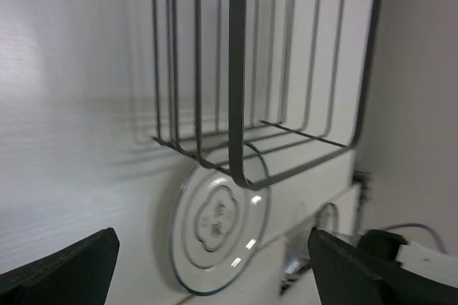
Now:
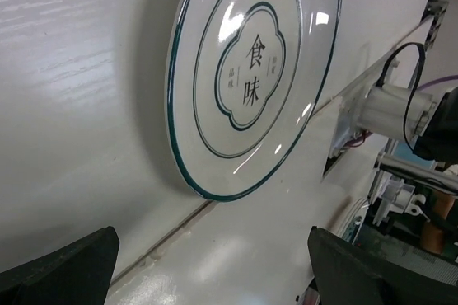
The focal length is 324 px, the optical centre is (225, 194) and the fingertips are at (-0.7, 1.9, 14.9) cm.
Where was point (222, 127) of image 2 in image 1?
[198, 249]
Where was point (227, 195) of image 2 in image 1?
[202, 292]
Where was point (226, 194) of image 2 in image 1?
[201, 291]
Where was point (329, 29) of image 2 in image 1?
[265, 196]
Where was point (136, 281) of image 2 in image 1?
out of view
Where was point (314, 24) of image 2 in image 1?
[254, 194]
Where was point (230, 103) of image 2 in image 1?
[203, 235]
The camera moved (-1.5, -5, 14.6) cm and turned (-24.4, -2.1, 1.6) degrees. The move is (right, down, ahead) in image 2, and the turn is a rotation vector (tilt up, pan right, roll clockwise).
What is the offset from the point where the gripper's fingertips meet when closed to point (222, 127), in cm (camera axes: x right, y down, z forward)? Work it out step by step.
Same point in image 1: (198, 249)
Lens distortion: small, but there's too little parallax to triangulate reliably
Estimated depth ≈ 21.0 cm
Right of the camera = (x − centre x) × depth / focal length = (222 − 225) × 21.0 / 324 = -0.2 cm
Down from the camera = (y − centre y) × depth / focal length = (127 − 194) × 21.0 / 324 = -4.3 cm
From the fingertips = (right, down, depth) − fingertips = (-0.2, -4.3, 21.0) − (-0.7, 1.9, 14.9) = (0.5, -6.2, 6.1) cm
Would the fingertips close on that exact spot? no
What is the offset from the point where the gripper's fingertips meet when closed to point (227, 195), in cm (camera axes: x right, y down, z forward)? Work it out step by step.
Same point in image 1: (202, 292)
Lens distortion: small
With the camera's turn undone = (202, 292) rotated by (24.4, 2.1, -1.6) degrees = (215, 151)
Parallax in y = 151 − 195 = -44 px
Pixels from centre = 151 − 194 = -43 px
Depth = (focal length × move down − pixels from centre × move ahead) / parallax = (324 × (-5) − (-43) × 14.6) / (-44) = (-1620 − (-627.8)) / (-44) = -992.2 / (-44) = 22.6 cm
Right of the camera = (x − centre x) × depth / focal length = (227 − 225) × 22.6 / 324 = 0.1 cm
Down from the camera = (y − centre y) × depth / focal length = (195 − 194) × 22.6 / 324 = 0.1 cm
From the fingertips = (right, down, depth) − fingertips = (0.1, 0.1, 22.6) − (-0.7, 1.9, 14.9) = (0.8, -1.8, 7.7) cm
Would the fingertips close on that exact spot? no
